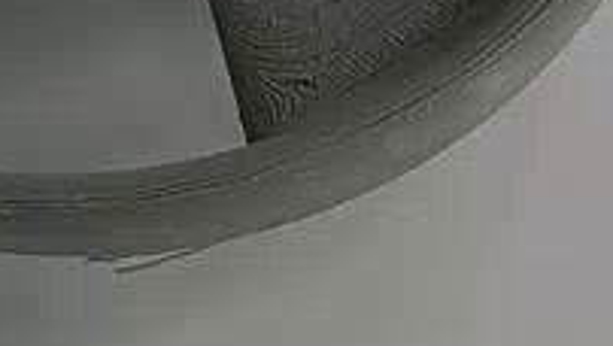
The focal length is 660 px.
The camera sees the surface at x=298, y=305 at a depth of 22.9 centimeters.
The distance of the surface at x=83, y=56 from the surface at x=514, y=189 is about 16.7 centimeters.
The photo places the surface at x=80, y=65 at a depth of 26.0 centimeters.
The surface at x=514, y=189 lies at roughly 21.9 centimeters from the camera.
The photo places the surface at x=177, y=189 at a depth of 11.7 centimeters.
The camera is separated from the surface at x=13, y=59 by 26.6 centimeters.
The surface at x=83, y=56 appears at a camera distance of 26.0 centimeters.
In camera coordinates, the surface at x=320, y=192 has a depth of 11.7 centimeters.
